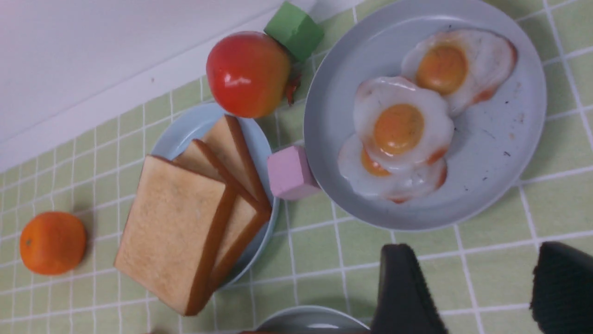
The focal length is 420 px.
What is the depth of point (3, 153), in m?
0.701
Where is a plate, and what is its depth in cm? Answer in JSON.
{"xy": [499, 125], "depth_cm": 30.1}
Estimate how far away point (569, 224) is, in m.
0.271
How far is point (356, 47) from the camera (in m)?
0.370
